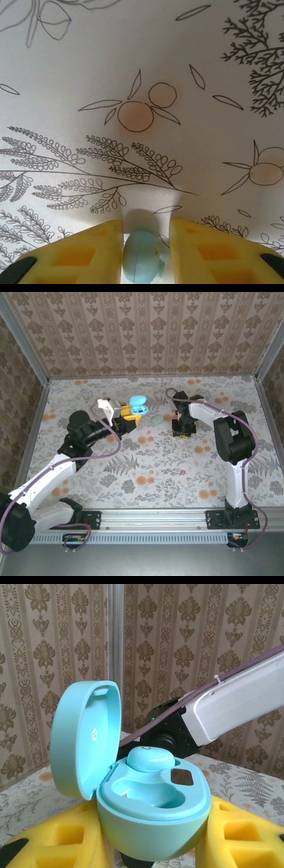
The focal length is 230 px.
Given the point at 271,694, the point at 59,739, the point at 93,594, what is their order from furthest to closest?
the point at 93,594 → the point at 271,694 → the point at 59,739

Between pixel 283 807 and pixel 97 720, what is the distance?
59.8cm

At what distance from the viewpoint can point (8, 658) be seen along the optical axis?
1.755 ft

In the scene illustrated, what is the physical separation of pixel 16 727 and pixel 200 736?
506mm

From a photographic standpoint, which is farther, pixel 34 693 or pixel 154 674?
pixel 154 674

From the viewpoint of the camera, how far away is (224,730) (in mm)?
272

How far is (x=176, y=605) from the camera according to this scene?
690 mm

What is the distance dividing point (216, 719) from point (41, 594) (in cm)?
54.4

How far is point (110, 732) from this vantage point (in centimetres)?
11.8

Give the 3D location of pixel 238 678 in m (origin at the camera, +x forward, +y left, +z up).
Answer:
(0.257, -0.109, 0.054)

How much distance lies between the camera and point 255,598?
0.587m

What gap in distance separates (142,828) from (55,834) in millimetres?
28

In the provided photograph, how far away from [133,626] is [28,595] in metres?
0.341

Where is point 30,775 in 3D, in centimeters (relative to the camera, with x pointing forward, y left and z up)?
(61.9, 29.7, -13.1)

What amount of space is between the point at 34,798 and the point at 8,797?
0.199 ft

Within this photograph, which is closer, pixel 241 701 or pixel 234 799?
pixel 241 701

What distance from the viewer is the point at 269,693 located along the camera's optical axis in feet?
0.827

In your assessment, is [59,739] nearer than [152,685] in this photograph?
Yes

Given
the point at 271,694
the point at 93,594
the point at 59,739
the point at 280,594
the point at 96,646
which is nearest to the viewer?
the point at 59,739

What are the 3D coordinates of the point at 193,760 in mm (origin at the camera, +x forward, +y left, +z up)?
(714, -160, -108)

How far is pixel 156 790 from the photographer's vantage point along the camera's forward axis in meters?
0.087

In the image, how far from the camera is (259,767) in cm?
72.7

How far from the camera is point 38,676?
2.011 ft
